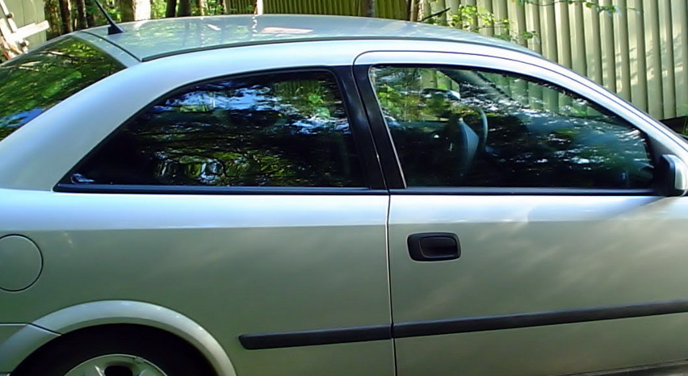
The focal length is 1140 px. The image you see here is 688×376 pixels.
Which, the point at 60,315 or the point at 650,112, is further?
the point at 650,112

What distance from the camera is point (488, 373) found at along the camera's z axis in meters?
4.25

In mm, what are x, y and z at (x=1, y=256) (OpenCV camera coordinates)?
(-1058, 212, 3536)

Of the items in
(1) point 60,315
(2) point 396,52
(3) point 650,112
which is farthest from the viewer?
(3) point 650,112

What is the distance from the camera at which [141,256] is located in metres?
3.69

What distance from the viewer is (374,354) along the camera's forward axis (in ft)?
13.2

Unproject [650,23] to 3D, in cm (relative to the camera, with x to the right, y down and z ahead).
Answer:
(308, -165, 1144)

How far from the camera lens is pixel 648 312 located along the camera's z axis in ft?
14.5

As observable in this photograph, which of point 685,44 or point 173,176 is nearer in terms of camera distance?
point 173,176

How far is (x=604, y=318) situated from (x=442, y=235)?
31.0 inches

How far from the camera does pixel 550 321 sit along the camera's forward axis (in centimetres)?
426

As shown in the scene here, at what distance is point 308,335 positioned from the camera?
392 centimetres

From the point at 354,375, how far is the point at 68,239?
3.68 ft

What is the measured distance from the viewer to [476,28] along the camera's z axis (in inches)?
420

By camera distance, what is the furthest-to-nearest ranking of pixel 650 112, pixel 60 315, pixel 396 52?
pixel 650 112, pixel 396 52, pixel 60 315

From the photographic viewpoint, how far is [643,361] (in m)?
4.51

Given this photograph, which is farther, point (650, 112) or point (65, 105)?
point (650, 112)

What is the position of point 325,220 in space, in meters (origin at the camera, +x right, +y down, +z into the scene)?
(-0.06, 0.11, 3.93)

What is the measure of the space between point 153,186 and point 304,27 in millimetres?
1112

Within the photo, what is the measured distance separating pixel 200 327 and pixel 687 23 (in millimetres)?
9003

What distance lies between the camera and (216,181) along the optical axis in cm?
391

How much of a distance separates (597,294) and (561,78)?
2.85ft

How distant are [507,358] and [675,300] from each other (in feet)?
2.47
